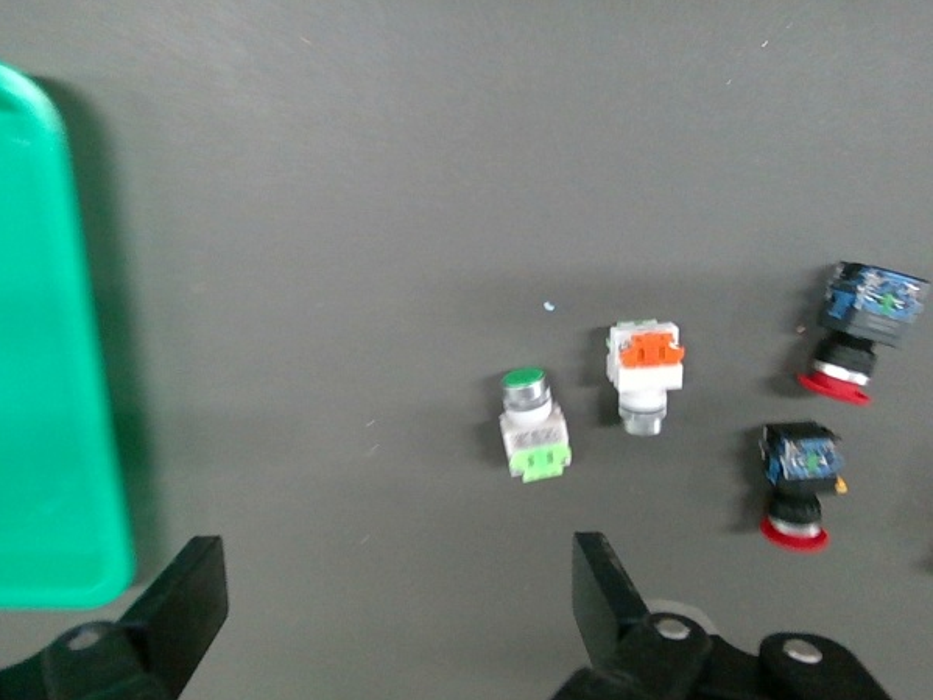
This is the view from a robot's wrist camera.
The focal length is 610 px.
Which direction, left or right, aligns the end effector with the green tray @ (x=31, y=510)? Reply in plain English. For the green tray, it's left.
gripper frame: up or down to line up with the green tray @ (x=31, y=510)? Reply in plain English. Move down.
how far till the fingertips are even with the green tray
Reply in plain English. Around 0.233 metres to go.
